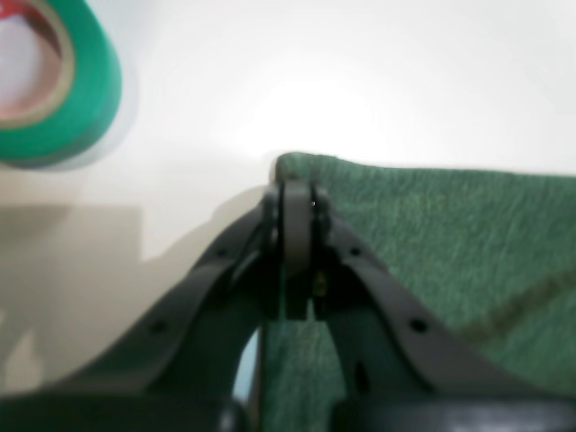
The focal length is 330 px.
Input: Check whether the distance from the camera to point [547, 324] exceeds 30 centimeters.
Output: no
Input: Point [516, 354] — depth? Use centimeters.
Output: 14.0 centimeters
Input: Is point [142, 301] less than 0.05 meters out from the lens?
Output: no
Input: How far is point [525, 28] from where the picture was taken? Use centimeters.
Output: 12.8 centimeters
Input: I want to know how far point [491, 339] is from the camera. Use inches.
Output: 5.3 inches
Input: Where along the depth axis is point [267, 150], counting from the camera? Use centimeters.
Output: 11.5 centimeters
